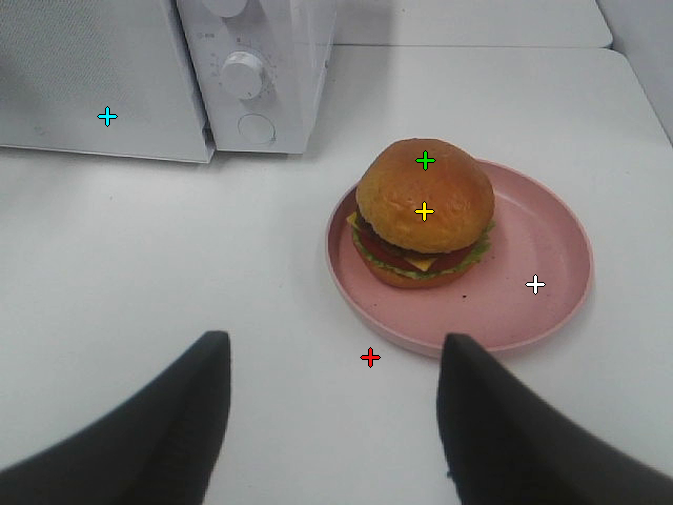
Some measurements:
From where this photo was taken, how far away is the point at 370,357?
377 millimetres
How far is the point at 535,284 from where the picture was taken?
404 millimetres
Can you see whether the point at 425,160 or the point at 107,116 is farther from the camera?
the point at 107,116
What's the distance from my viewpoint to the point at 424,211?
357 millimetres
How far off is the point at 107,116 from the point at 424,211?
318 millimetres
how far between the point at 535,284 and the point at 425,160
132 millimetres
